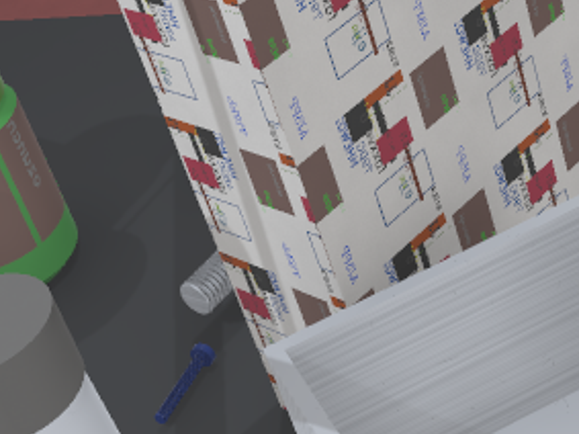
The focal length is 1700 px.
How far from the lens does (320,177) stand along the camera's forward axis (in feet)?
1.719

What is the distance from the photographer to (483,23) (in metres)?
0.559

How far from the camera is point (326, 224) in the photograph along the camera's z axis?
53.1 centimetres

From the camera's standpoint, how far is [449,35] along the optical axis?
1.800ft
